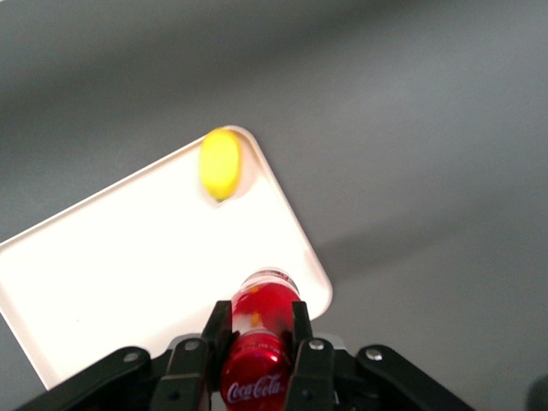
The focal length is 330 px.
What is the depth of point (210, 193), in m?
0.379
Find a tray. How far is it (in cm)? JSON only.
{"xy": [130, 267], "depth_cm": 40.6}
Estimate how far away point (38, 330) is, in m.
0.403
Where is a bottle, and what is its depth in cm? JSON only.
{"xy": [258, 367], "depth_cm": 11.2}
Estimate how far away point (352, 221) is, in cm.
41.5
